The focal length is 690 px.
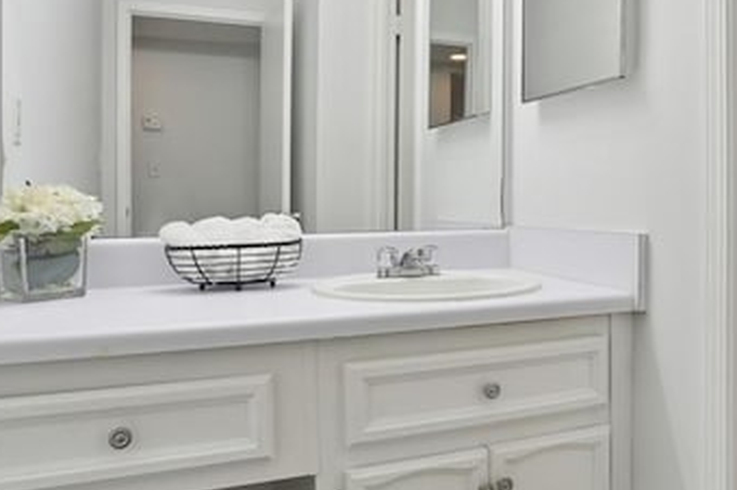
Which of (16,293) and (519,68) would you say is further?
(519,68)

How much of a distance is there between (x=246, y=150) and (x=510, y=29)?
78cm

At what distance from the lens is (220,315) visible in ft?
3.99

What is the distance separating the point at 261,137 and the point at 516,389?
879 millimetres

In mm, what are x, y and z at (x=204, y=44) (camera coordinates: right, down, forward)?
(-373, -475, 1698)

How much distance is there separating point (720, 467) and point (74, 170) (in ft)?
4.75

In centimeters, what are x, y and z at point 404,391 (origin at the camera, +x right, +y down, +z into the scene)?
(7, 25, 123)

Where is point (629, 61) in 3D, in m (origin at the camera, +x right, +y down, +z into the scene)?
(0.54, -0.38, 1.34)

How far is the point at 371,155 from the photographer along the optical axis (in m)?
1.83

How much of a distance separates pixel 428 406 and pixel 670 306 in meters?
0.50

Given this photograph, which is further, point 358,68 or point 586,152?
point 358,68

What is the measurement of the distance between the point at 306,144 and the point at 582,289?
2.56 ft

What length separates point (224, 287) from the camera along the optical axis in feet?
5.12

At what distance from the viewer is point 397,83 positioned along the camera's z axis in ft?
6.07

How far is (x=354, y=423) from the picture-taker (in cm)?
120

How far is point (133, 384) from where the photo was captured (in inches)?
43.8

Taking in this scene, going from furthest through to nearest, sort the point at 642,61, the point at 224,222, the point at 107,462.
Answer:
the point at 224,222
the point at 642,61
the point at 107,462

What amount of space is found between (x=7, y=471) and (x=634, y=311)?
1.07m

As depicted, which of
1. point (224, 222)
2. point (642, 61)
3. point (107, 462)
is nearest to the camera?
point (107, 462)

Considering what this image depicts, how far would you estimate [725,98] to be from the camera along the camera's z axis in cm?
110

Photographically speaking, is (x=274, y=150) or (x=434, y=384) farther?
(x=274, y=150)

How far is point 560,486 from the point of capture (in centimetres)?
132

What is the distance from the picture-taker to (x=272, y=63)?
1.74 meters
